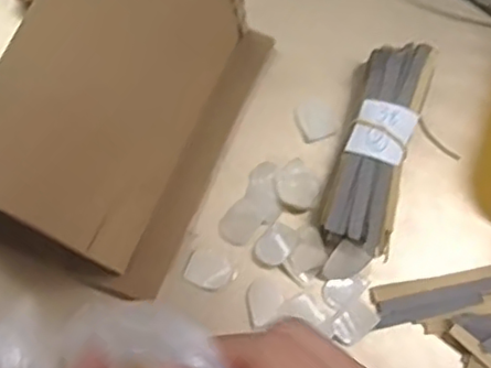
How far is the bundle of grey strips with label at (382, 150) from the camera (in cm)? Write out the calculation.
Edges: (424, 42), (368, 256)
Physical size ≈ 15.1 cm
Size in the image = √((424 - 368)² + (256 - 42)²) = 221 px
Focal length ≈ 680 px
Depth = focal length · physical size / size in the image = 680 · 15.1 / 221 = 46.5 cm
